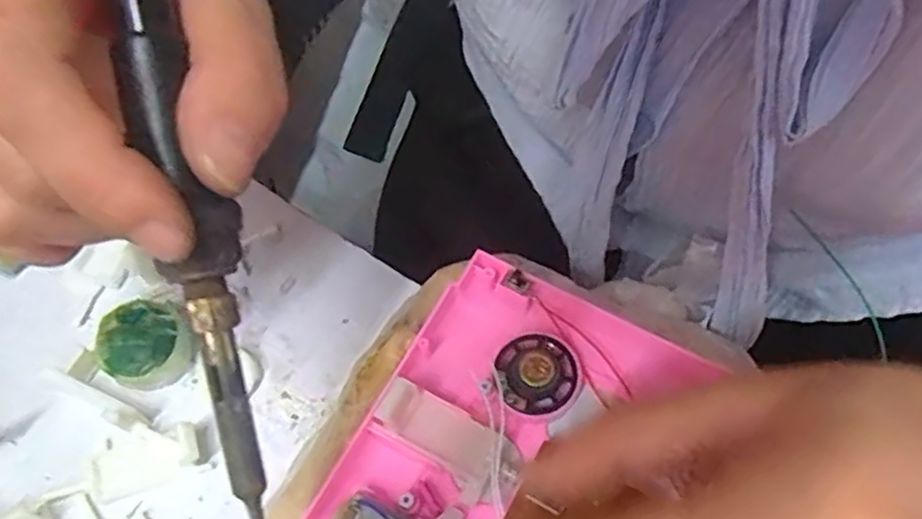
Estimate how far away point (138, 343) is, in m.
0.269
